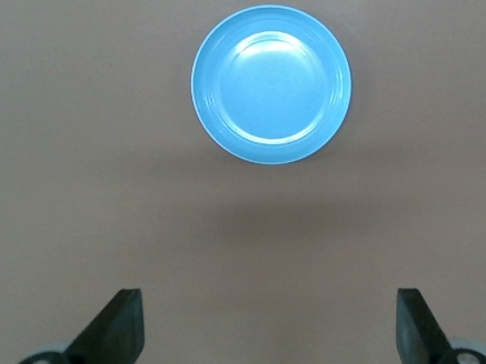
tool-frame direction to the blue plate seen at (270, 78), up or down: up
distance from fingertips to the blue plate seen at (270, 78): 41 centimetres
